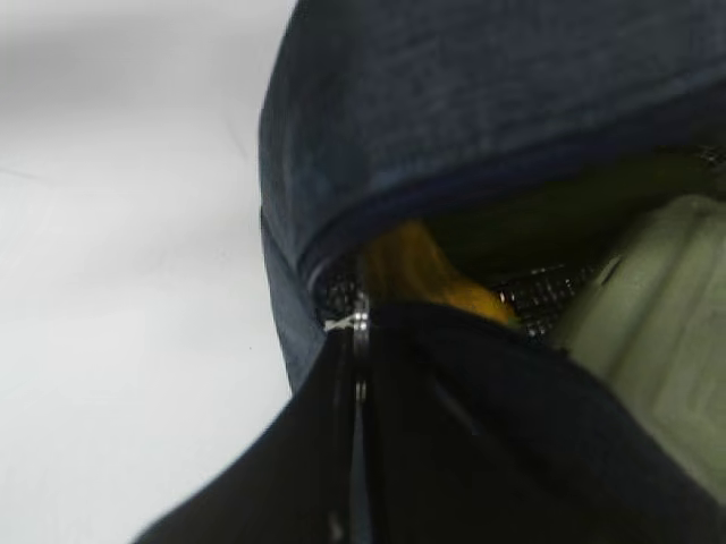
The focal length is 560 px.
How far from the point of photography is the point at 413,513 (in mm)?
60

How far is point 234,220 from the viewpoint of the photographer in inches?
10.76

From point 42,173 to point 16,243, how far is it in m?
0.04

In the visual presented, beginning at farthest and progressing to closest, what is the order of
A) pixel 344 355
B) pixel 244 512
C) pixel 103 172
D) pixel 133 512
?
pixel 103 172
pixel 133 512
pixel 344 355
pixel 244 512

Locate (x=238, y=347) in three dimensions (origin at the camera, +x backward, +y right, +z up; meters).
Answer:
(-0.246, -0.056, -0.042)

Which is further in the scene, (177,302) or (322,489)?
(177,302)

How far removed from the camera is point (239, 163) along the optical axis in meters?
0.29

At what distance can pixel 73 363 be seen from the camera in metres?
0.24

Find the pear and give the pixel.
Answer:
(424, 272)

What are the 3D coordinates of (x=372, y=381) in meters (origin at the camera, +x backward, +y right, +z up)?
(-0.095, 0.001, -0.022)

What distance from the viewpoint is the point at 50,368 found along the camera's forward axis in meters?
0.23

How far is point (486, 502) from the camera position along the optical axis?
0.06 m

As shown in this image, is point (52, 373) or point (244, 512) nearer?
point (244, 512)

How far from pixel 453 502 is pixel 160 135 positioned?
0.27 m

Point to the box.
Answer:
(658,329)

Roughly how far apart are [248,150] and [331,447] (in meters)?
0.24

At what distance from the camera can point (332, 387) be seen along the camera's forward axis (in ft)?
0.30

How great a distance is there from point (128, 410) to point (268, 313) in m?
0.07

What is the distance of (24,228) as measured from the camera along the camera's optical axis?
0.26 m
